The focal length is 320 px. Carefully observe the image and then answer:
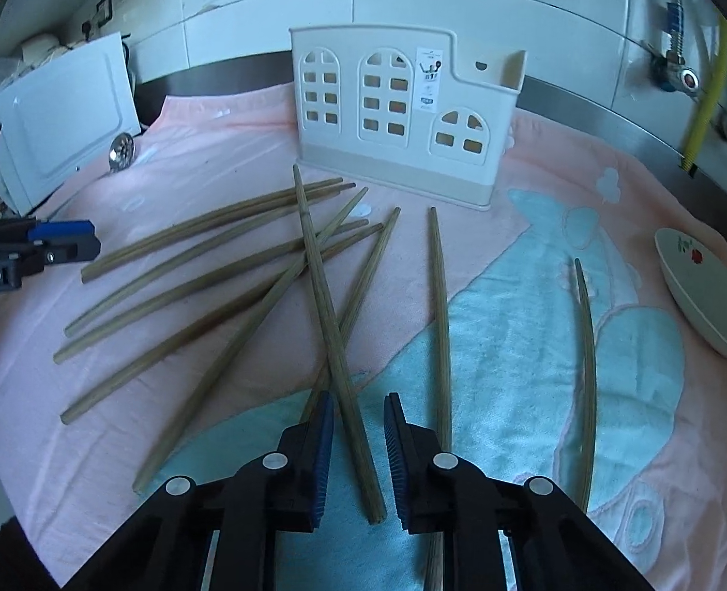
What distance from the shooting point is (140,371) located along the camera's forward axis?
13.4 cm

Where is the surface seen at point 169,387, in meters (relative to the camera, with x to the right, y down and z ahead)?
(-0.095, 0.044, 0.131)

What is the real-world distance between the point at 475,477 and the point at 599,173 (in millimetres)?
372

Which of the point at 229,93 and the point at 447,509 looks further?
the point at 229,93

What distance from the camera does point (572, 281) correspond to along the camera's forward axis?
0.194 metres

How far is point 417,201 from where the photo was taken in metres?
0.250

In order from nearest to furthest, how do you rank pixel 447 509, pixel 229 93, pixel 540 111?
pixel 447 509 → pixel 540 111 → pixel 229 93

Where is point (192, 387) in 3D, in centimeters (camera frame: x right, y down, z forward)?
(-8.2, 4.3, 13.2)

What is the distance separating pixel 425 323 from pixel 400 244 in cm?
6.6

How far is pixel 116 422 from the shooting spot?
114 millimetres

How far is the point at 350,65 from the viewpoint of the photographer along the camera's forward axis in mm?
204

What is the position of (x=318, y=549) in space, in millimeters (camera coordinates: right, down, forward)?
(-16, 92, 88)

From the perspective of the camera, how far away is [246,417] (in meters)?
0.124

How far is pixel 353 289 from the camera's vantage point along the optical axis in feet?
0.582

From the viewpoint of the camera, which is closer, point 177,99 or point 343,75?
point 343,75

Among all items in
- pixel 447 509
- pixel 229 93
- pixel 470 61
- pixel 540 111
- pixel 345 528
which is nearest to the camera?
pixel 447 509

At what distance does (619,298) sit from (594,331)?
59 millimetres

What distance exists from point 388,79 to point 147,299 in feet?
0.754

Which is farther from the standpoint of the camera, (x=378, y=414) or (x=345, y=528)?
(x=378, y=414)

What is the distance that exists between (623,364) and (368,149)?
250 mm

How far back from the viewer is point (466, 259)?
20.2 cm

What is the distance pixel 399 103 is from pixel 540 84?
0.638 feet

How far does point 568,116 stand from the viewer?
26.1 cm
